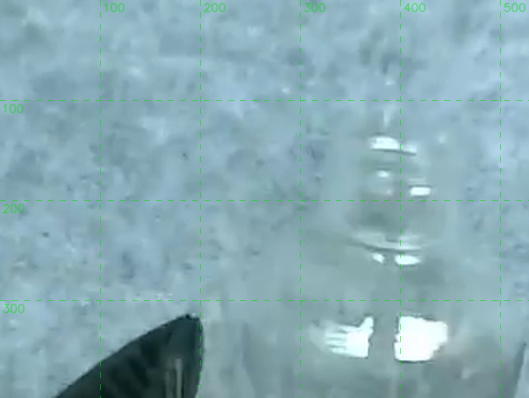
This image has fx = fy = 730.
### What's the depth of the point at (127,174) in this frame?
Around 4.8in.

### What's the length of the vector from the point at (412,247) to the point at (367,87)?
Around 1.2in.

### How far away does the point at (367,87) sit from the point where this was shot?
Around 4.4in.

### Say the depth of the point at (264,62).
Around 4.4in.

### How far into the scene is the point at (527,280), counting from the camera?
Around 5.0in.

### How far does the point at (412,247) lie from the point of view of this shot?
Around 4.9in.

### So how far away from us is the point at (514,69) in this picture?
Around 4.3in.

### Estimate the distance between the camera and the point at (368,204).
Around 4.8in.

